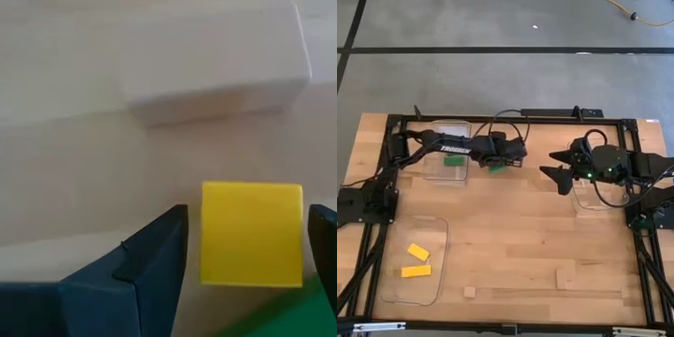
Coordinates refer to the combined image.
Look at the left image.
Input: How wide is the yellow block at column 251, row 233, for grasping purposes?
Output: About 3.0 cm, judging by the image.
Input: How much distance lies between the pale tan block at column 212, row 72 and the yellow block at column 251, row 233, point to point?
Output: Close to 5.2 cm.
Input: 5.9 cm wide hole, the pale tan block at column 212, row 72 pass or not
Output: Yes.
